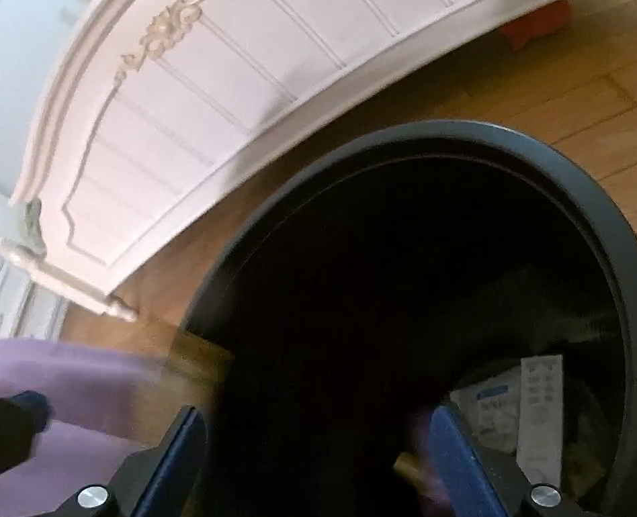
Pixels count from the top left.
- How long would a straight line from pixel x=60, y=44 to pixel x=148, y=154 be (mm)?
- Approximately 2260 mm.
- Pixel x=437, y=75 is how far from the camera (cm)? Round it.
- About 100 cm.
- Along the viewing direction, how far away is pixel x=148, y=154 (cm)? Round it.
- It's about 95 cm away.
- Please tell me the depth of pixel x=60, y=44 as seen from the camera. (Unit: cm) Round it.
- Around 221 cm.
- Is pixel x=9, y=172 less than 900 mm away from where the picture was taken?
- No
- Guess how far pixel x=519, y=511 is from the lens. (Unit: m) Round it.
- 0.06 m, roughly.
